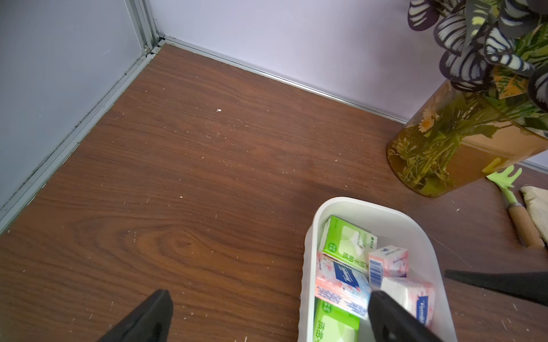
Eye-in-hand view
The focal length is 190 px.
[request] Does the white storage box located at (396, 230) appear on the left or right relative to the tool tip?
[1] right
[2] left
[reply] [1] right
[request] What is the forward (approach-axis) distance from the jaw tips to the white storage box?
[1] 10 cm
[2] 15 cm
[reply] [2] 15 cm
[request] How far should the end effector advance along its axis to be level with the green packet located at (347, 242)?
[1] 14 cm
[2] 24 cm
[reply] [1] 14 cm
[request] Could you work out how far sideways the hand needs to shift to line up with the green packet located at (347, 242)?
[1] 10 cm left
[2] 10 cm right
[reply] [2] 10 cm right
